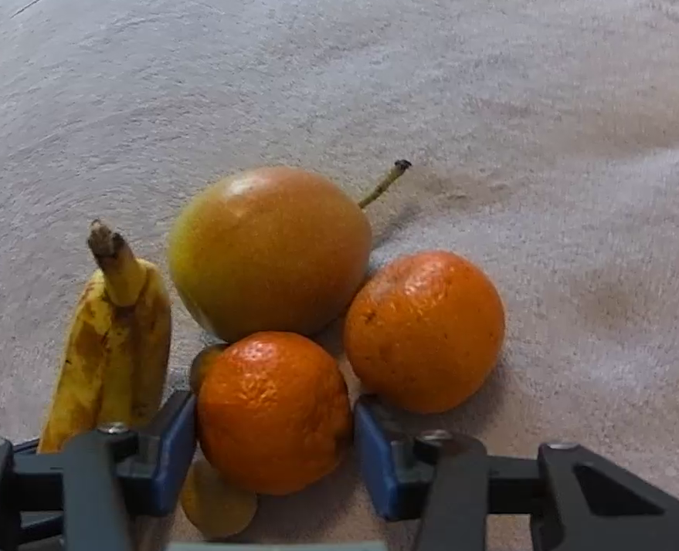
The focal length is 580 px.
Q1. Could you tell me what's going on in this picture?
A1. A dark gripper with blue-sided jaws is positioned around an orange citrus fruit, with other fruit including a banana nearby on a pale, soft cloth.

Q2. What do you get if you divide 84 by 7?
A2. 12

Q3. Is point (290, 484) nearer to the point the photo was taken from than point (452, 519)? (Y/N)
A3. N

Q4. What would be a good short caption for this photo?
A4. Gripper reaching for fruit

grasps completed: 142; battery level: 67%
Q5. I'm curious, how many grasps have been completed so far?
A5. 142 grasps have been completed so far.

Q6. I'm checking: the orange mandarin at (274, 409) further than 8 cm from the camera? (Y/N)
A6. Y

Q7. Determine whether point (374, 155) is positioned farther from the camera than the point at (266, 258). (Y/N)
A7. Y

